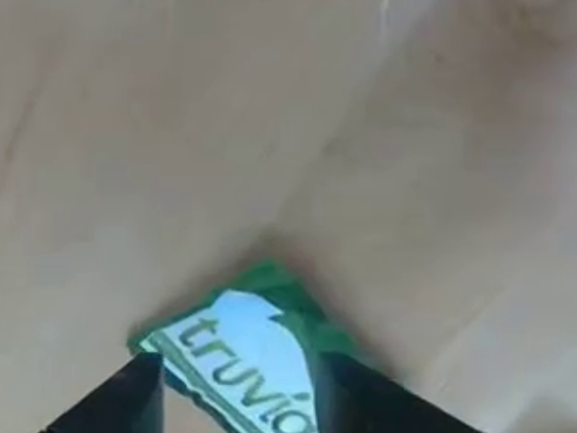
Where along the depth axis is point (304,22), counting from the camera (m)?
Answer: 0.109 meters.
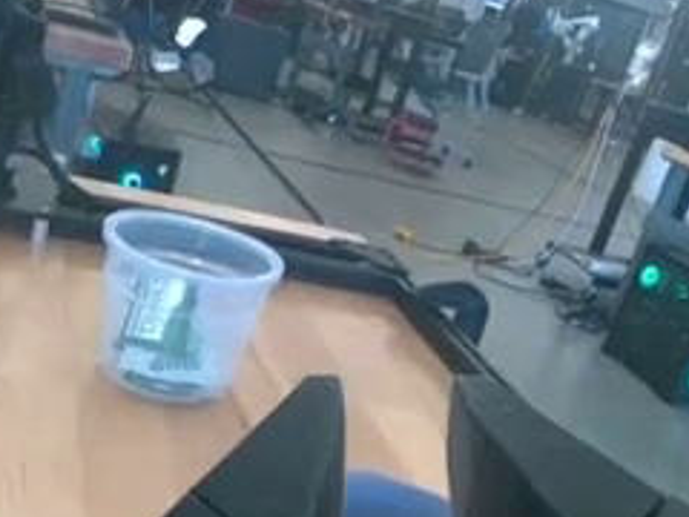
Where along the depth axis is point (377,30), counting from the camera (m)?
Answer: 5.128 meters.
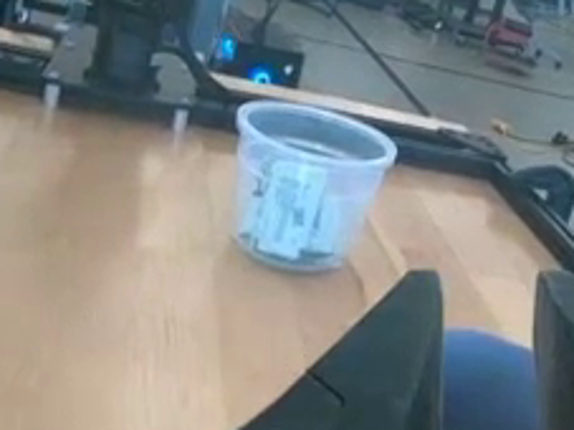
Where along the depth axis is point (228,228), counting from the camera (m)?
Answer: 0.564 meters.
